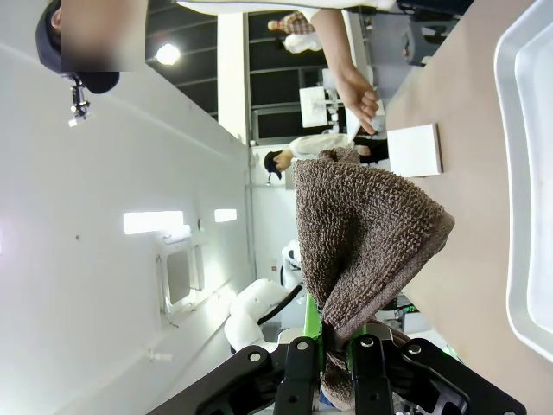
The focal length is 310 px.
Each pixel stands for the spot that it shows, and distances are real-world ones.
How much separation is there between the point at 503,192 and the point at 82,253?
2.12 meters

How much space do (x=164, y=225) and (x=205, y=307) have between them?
1268 millimetres

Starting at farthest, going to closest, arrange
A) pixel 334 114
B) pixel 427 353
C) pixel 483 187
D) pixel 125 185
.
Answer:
1. pixel 334 114
2. pixel 125 185
3. pixel 483 187
4. pixel 427 353

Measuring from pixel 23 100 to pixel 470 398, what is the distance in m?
2.00

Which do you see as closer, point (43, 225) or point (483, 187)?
point (483, 187)

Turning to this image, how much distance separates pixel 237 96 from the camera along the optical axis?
4896 mm

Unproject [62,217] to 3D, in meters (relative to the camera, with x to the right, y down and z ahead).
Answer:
(-1.268, 0.002, 1.623)

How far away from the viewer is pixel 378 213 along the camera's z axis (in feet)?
0.36

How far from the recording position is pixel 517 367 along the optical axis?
0.28 metres

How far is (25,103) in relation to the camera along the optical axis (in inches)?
50.70

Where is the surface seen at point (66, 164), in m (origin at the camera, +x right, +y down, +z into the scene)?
(-1.280, -0.328, 1.666)

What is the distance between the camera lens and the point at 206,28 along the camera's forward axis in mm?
4766

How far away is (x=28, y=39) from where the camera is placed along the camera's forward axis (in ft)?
3.90

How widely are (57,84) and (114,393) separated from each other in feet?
7.04

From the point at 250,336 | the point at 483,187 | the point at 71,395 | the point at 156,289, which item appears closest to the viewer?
the point at 483,187

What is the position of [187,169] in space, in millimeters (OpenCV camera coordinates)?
(-943, -532, 3437)

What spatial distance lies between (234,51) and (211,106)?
1.04 metres

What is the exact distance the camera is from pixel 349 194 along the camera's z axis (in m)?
0.11

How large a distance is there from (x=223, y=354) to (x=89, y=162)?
10.080 ft

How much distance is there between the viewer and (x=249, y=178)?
5299mm

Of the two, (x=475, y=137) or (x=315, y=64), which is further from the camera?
(x=315, y=64)

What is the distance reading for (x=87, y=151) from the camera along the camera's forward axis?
1865 mm

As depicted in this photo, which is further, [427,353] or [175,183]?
[175,183]
